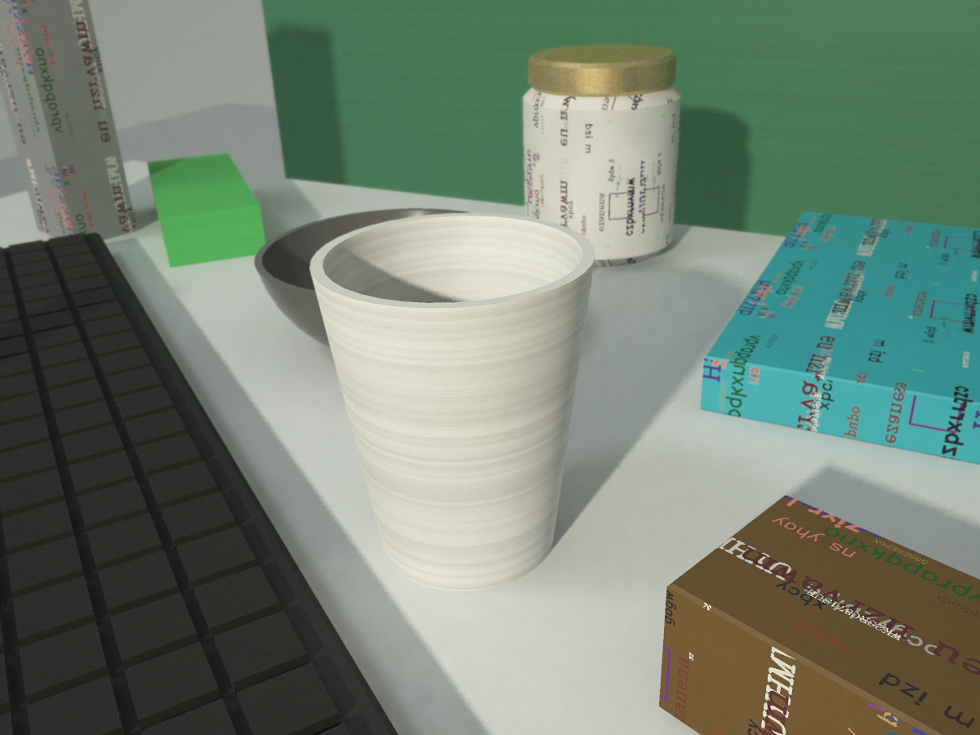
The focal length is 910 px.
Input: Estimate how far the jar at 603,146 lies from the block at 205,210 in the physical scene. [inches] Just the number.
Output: 8.2
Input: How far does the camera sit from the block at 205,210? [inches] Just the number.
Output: 18.5
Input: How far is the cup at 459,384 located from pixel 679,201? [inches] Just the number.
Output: 21.2
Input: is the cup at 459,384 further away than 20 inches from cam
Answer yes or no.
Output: No.
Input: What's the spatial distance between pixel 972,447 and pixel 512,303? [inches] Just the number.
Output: 6.8
